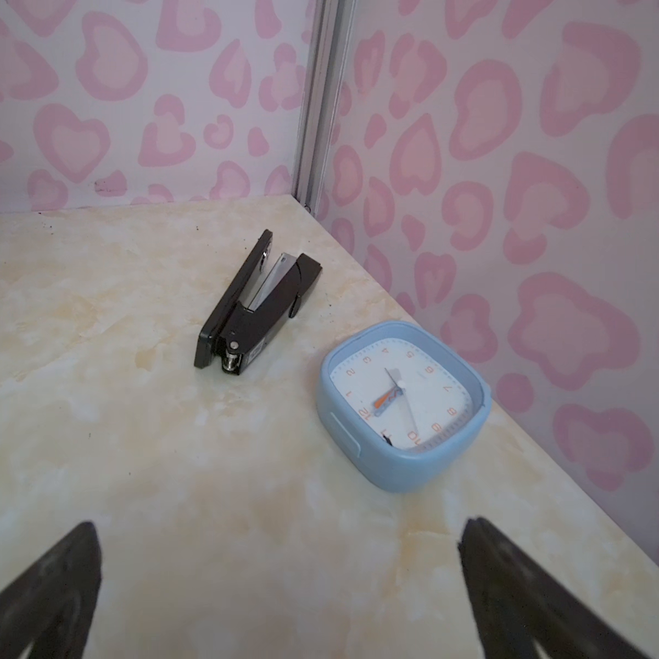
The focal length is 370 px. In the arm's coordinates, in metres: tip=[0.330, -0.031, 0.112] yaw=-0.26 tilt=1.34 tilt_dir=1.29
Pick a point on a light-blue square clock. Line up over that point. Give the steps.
Light-blue square clock: at (402, 399)
Where the gripper would land: (255, 649)
Error right in the image ≈ 0.083 m
Error up in the image ≈ 0.106 m
Image right, in the arm's axes = (cos(yaw), sin(yaw)) = (cos(-0.26), sin(-0.26)) = (0.966, -0.257)
Image up, in the arm's axes = (-sin(yaw), cos(yaw)) = (0.257, 0.966)
Move = error right · image right + error up · image up = 0.083 · (0.966, -0.257) + 0.106 · (0.257, 0.966) = (0.107, 0.081) m
Target = tip + move = (0.330, -0.031) + (0.107, 0.081) = (0.437, 0.050) m
Distance to move = √(0.107² + 0.081²) = 0.134 m
Lined up already (within 0.02 m)? 0.134 ≥ 0.02, so no
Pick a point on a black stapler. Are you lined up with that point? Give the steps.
Black stapler: at (245, 323)
Where the gripper would land: (255, 649)
Error right in the image ≈ -0.017 m
Error up in the image ≈ 0.171 m
Image right, in the arm's axes = (cos(yaw), sin(yaw)) = (cos(-0.26), sin(-0.26)) = (0.966, -0.257)
Image up, in the arm's axes = (-sin(yaw), cos(yaw)) = (0.257, 0.966)
Move = error right · image right + error up · image up = -0.017 · (0.966, -0.257) + 0.171 · (0.257, 0.966) = (0.028, 0.170) m
Target = tip + move = (0.330, -0.031) + (0.028, 0.170) = (0.358, 0.139) m
Distance to move = √(0.028² + 0.170²) = 0.172 m
Lined up (within 0.02 m)? 0.172 ≥ 0.02, so no
